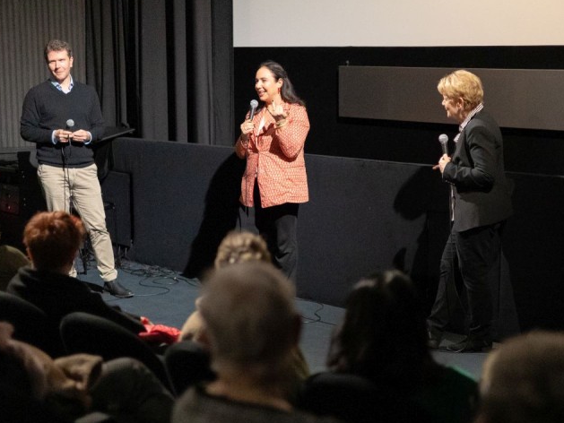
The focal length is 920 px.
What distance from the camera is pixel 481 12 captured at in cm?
550

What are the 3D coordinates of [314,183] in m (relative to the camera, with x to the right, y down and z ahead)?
(0.19, -0.17, 5.42)

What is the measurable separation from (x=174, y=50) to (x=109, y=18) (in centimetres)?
85

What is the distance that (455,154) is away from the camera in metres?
4.41

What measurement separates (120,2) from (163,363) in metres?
4.90

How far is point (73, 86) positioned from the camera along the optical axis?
5.69 metres

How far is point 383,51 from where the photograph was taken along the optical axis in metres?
6.08

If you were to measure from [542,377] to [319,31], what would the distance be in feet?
16.7

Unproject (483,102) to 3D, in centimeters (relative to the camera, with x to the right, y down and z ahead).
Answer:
(121, -65, 551)

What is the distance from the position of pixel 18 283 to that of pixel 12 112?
15.4ft

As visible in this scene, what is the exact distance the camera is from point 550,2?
518 cm

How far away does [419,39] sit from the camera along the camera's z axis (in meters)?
5.83

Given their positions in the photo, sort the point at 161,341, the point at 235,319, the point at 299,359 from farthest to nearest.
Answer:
the point at 161,341 → the point at 299,359 → the point at 235,319

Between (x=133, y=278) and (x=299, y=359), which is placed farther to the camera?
(x=133, y=278)

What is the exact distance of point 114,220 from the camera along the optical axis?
6633 millimetres

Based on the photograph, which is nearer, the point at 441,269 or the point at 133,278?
the point at 441,269

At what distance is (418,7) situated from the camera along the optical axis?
228 inches

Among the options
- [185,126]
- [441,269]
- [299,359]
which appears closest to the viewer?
[299,359]

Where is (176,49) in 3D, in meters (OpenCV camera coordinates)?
(-0.77, -1.18, 6.72)

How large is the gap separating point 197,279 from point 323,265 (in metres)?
1.05

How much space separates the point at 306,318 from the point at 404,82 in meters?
1.76

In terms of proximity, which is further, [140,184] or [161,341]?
[140,184]

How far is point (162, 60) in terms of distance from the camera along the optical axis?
22.6ft
